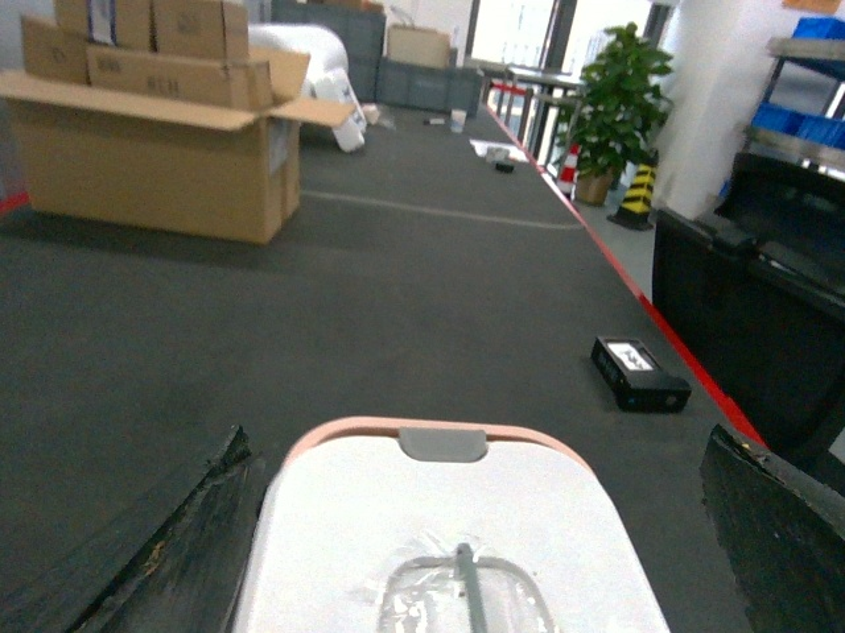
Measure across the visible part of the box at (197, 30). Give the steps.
Real size ≈ 16.1 cm
Opposite edges: (156, 30), (247, 30)
Apparent size = 247 - 156 = 91 px
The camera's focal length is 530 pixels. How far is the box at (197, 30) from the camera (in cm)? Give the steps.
Distance = focal length × real size / apparent size = 530 × 16.1 / 91 = 93.8 cm
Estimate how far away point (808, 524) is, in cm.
7.4
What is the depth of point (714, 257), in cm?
91.3
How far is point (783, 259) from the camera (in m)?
0.84
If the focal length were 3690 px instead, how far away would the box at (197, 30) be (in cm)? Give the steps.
Distance = focal length × real size / apparent size = 3690 × 16.1 / 91 = 652.8 cm
